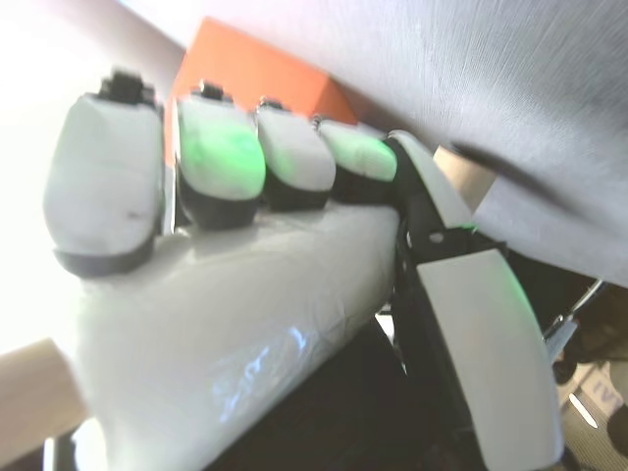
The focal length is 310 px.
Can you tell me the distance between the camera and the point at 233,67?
0.21m

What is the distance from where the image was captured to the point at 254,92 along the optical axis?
0.672 ft

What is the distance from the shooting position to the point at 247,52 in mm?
199
